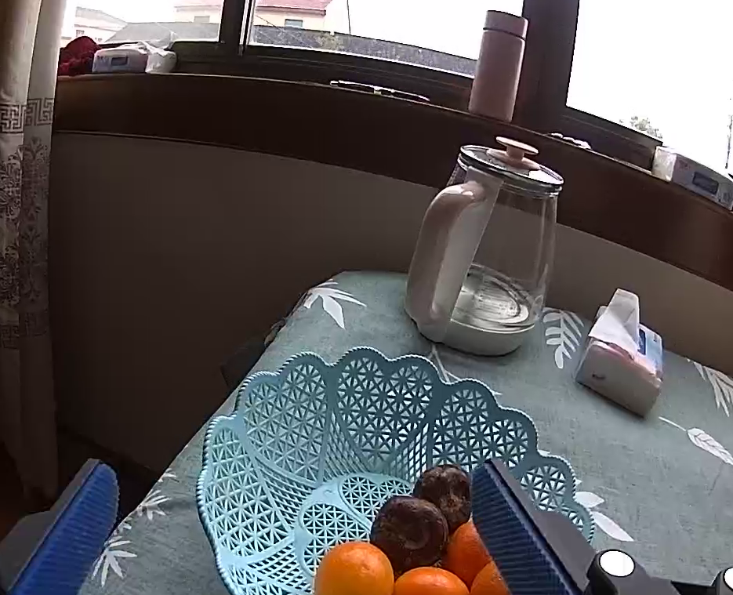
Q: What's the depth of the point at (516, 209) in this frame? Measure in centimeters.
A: 44 centimeters
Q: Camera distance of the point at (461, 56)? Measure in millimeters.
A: 742 millimeters
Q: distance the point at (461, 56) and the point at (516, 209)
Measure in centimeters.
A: 44 centimeters
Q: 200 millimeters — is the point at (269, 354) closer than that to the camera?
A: no
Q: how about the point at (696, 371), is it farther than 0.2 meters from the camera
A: yes
